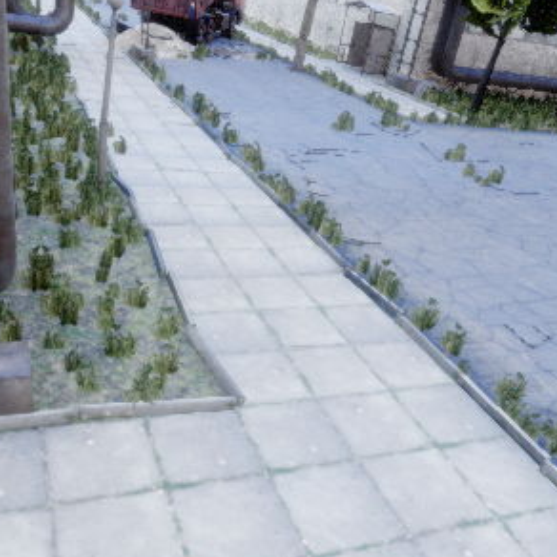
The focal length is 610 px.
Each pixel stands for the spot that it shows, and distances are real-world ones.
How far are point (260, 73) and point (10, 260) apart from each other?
23.9 m

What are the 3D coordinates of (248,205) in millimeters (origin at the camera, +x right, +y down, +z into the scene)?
(-630, -1433, 12399)

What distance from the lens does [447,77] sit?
99.3 feet

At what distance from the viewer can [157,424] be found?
6.08 meters

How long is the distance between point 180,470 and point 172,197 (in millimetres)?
7387

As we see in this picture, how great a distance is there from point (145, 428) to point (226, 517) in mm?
1343

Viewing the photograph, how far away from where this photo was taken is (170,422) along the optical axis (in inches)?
242

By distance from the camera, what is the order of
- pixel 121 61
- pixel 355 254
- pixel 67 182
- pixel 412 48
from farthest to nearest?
1. pixel 412 48
2. pixel 121 61
3. pixel 67 182
4. pixel 355 254

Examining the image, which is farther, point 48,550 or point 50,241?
point 50,241

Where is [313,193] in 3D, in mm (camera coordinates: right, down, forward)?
(727, -1802, 13569)

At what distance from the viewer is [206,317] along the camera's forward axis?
8.16 metres

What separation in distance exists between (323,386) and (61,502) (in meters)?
3.32

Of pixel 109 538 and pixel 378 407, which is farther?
pixel 378 407

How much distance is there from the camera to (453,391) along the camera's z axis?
7619mm

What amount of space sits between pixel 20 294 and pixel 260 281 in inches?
137

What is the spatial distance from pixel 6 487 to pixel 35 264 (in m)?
3.54

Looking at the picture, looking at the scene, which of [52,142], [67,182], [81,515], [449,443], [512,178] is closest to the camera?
[81,515]

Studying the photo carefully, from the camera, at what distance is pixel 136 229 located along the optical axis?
31.7 feet

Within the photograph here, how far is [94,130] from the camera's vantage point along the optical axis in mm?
14350

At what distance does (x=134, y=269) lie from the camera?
9028 millimetres

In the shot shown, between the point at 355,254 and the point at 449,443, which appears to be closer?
the point at 449,443

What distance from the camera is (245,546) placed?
493cm

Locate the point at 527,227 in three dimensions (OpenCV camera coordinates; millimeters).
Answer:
(5535, -1074, 14178)
